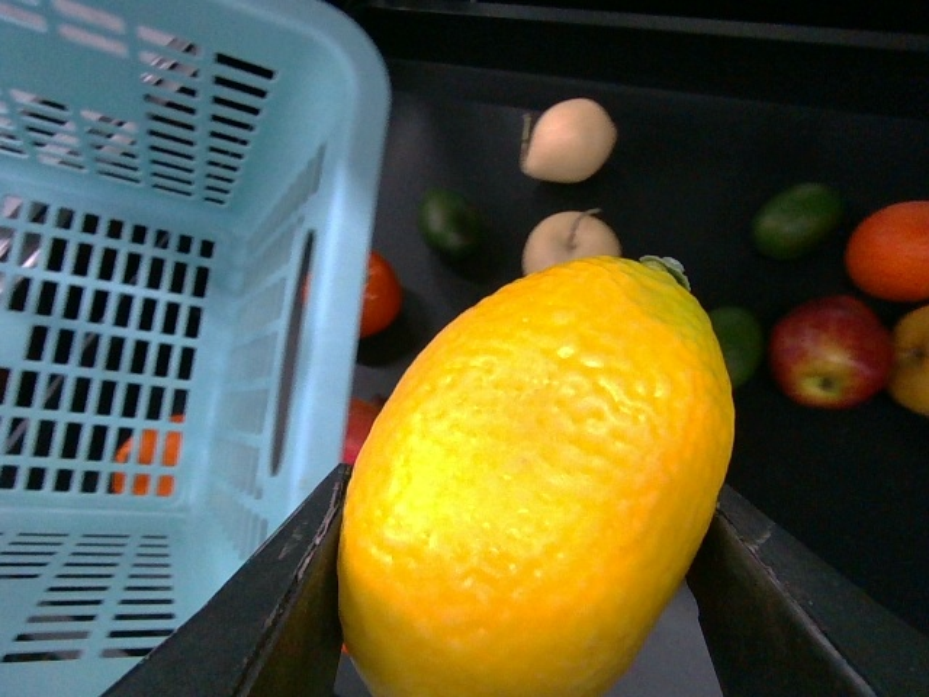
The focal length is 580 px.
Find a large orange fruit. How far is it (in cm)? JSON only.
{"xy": [543, 461], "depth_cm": 7.0}
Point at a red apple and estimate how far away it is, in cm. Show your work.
Location: (831, 347)
Endpoints: (823, 298), (838, 407)
Size in pixels = sqrt((838 - 823)^2 + (407 - 298)^2) = 110 px
True size: about 8.2 cm
Depth = focal length * true size / size in pixels = 580 * 8.2 / 110 = 43.2 cm
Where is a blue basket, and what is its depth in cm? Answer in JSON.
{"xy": [192, 145], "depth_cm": 31.3}
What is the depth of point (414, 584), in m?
0.068
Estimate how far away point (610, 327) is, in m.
0.075
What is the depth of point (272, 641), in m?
0.063
